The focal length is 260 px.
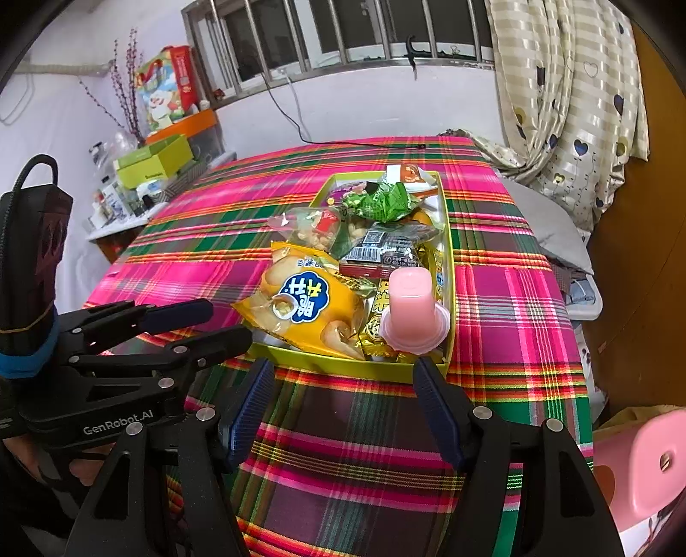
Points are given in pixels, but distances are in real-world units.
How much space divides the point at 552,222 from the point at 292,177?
686 mm

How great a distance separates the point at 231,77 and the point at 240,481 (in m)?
1.176

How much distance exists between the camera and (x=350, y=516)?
0.115 metres

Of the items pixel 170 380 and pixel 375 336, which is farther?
pixel 375 336

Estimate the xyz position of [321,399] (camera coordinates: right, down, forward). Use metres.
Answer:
(-0.014, 0.076, 0.174)

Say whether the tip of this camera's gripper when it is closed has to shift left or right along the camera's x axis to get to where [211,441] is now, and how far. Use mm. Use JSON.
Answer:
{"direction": "left", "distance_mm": 41}

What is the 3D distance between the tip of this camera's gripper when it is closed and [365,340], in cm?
4.7

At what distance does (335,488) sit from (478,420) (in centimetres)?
11.1

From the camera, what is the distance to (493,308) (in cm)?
19.5

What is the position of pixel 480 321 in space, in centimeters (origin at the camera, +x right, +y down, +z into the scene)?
(11.1, 2.4, 19.0)

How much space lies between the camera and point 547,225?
21.19 inches

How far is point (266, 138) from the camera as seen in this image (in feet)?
2.764

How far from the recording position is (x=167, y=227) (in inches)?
18.02

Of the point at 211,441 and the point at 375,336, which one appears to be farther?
the point at 375,336

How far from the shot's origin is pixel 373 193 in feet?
0.769

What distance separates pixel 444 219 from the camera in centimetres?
25.3

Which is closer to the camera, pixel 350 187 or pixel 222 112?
pixel 350 187

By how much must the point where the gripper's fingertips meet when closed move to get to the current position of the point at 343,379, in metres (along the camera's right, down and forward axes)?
(0.000, 0.027, 0.053)

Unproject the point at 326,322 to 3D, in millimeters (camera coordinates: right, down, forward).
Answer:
(-10, 19, 165)

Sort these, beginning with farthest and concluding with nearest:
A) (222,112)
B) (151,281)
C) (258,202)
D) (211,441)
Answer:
(222,112), (258,202), (151,281), (211,441)

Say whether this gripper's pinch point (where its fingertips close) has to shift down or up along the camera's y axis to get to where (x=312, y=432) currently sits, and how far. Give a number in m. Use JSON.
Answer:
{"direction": "down", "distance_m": 0.058}

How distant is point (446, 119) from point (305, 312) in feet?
2.628

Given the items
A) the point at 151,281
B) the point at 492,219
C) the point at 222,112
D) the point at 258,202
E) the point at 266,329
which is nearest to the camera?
the point at 266,329

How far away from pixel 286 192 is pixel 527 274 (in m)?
0.379

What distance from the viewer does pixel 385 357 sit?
0.170 m

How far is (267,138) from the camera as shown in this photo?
0.842 m

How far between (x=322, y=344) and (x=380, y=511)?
114 millimetres
